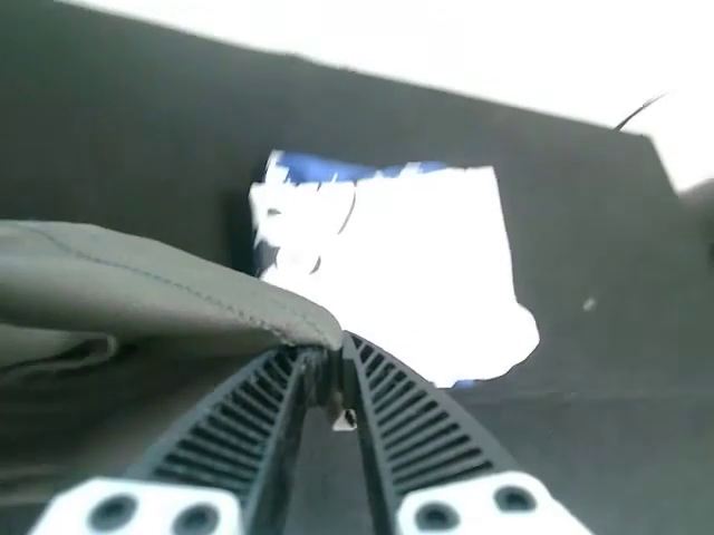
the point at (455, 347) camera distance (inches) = 12.0
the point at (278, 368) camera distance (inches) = 4.6
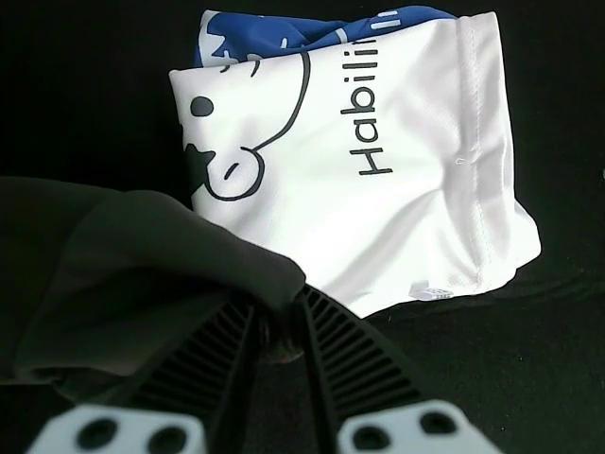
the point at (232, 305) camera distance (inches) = 4.6
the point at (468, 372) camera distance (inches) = 9.9
